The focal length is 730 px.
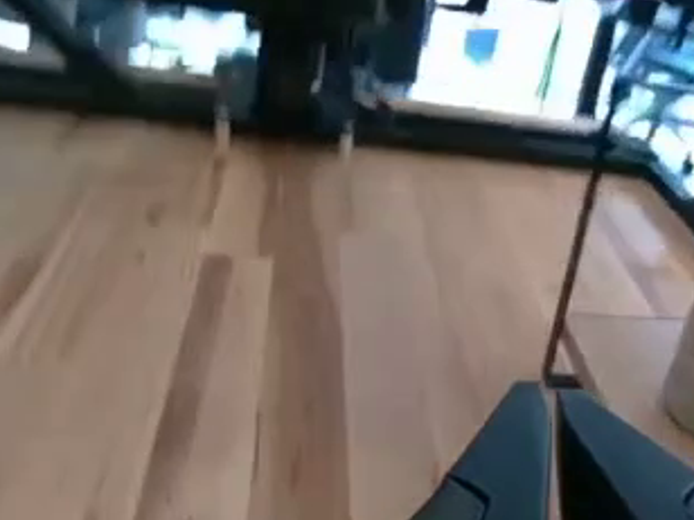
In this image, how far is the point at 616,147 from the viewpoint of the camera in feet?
2.46

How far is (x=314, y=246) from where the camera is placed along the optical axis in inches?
20.99

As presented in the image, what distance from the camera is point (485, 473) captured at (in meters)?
0.07

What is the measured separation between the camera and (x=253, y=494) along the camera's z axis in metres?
0.33

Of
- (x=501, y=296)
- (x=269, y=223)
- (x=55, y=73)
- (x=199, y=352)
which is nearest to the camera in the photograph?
(x=199, y=352)

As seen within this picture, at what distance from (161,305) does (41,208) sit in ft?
0.47

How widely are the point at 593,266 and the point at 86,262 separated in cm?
35.3

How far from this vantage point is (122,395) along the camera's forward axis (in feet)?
1.26

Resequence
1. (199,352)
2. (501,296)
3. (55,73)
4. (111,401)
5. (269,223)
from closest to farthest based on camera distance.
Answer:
(111,401), (199,352), (501,296), (269,223), (55,73)

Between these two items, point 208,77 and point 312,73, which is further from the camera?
point 208,77

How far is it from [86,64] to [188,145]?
0.348 ft

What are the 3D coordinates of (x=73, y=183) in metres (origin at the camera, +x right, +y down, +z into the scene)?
(-0.191, -0.054, 0.576)

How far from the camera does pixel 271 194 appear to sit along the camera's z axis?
59.9 cm

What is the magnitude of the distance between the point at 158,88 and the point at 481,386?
0.45 meters

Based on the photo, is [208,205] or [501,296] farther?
[208,205]

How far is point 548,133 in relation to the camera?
77.3 centimetres

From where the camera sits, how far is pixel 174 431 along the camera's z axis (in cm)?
36.4

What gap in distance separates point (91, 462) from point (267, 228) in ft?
0.79

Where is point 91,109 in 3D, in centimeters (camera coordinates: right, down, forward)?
(-21.4, -12.9, 69.2)

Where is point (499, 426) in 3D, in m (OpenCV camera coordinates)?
(0.018, 0.020, 0.086)

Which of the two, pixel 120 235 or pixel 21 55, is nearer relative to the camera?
pixel 120 235

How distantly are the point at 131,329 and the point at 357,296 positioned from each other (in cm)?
13.4

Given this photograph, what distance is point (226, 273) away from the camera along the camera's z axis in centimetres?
48.9
